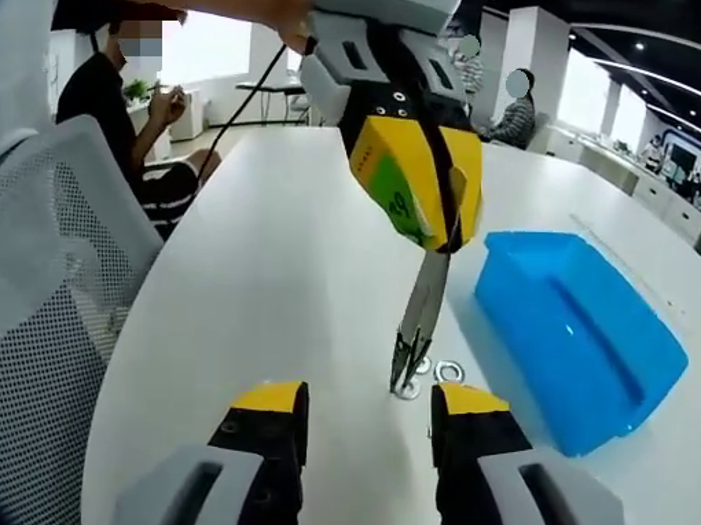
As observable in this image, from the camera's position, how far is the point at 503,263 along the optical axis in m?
0.175

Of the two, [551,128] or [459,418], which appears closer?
[459,418]

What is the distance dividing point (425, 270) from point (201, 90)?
16.116ft

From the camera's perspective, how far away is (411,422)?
5.32 inches

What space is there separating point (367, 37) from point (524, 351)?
8.03 inches

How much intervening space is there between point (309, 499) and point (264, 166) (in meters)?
0.429

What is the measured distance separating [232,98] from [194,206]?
446.0cm

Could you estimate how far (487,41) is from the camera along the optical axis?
10.474ft

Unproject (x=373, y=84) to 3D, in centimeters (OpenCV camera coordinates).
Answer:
(0.8, -6.8, 9.6)

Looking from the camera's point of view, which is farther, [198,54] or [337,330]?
[198,54]

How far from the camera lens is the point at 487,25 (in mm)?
3024

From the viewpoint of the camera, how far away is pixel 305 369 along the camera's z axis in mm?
160

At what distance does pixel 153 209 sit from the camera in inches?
26.05

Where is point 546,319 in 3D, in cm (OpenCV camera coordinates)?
(11.2, 3.4, 13.7)

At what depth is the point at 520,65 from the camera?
288.2 centimetres

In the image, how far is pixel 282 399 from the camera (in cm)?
9.3

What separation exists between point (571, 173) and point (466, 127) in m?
0.833

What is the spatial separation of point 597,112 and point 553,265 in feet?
20.228

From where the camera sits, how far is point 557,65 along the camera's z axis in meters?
2.654

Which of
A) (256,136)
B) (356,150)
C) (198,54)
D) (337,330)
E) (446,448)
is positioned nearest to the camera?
(446,448)

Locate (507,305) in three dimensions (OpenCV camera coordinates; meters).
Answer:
(0.106, 0.030, 0.175)

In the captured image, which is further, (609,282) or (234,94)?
(234,94)

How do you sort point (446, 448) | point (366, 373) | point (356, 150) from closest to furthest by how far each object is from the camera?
point (446, 448) < point (356, 150) < point (366, 373)
